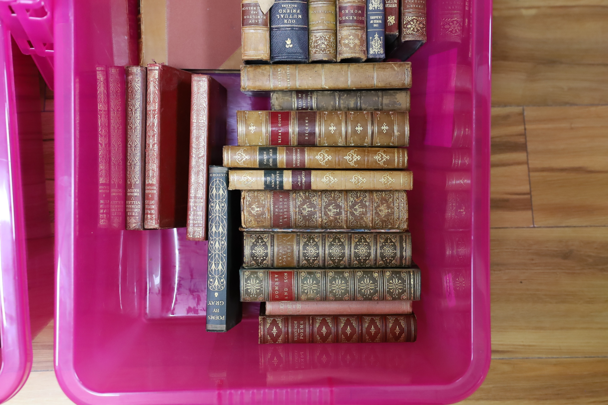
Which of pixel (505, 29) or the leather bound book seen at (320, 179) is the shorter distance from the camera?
The nearer one is the leather bound book seen at (320, 179).
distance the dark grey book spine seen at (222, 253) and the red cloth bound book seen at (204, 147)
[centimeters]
Straight line: 11 cm.
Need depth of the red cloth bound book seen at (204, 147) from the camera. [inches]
Roughly 18 in.
